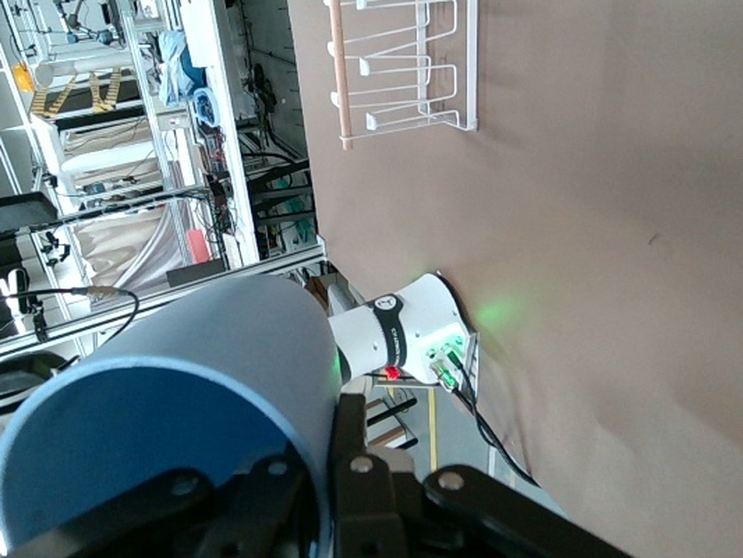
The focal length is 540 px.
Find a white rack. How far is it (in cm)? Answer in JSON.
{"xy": [416, 66], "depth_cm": 89.9}
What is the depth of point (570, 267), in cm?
69.6
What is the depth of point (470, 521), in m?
0.099
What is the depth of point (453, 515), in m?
0.102
